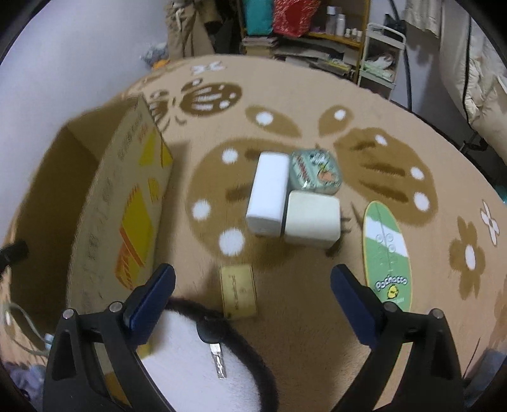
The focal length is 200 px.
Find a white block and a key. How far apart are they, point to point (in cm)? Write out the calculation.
White block: pixel (266, 205), depth ≈ 15.3 cm
Key: pixel (212, 329), depth ≈ 14.7 cm
Difference across the image ≈ 11.9 cm
Depth difference = 15.3 − 14.7 = 0.6 cm
Total distance = √(difference across the image² + depth difference²) = √(11.9² + 0.6²) = 11.9 cm
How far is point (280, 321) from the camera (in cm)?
15.1
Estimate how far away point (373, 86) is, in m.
0.774
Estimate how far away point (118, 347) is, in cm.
4.1
